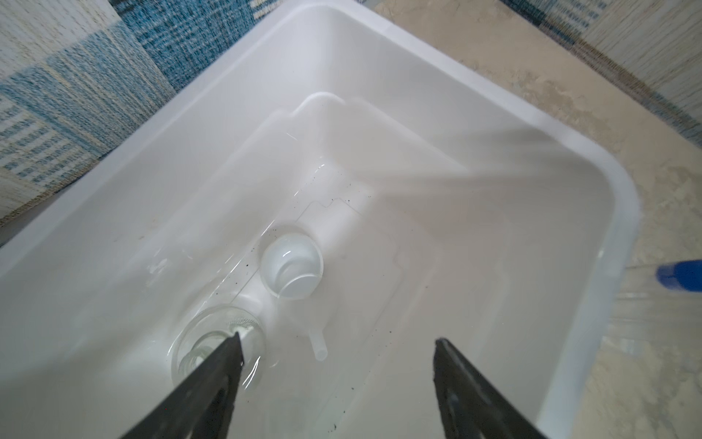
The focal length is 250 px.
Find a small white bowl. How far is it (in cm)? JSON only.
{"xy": [293, 266], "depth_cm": 27.6}
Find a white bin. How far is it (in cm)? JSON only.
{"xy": [418, 49], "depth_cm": 15.4}
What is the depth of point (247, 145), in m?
0.208
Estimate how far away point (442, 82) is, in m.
0.155
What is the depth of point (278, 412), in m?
0.239
